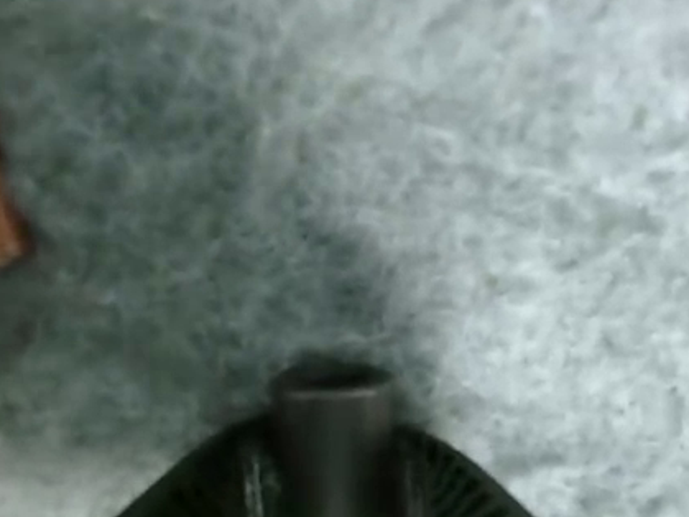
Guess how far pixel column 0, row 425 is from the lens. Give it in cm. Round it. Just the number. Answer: 11
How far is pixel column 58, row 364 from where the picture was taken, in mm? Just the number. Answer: 114
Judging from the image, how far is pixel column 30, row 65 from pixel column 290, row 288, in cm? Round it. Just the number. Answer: 5
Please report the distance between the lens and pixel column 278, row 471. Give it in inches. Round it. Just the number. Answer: 4
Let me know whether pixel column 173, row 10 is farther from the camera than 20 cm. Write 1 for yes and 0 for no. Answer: 0
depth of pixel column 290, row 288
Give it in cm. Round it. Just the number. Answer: 11
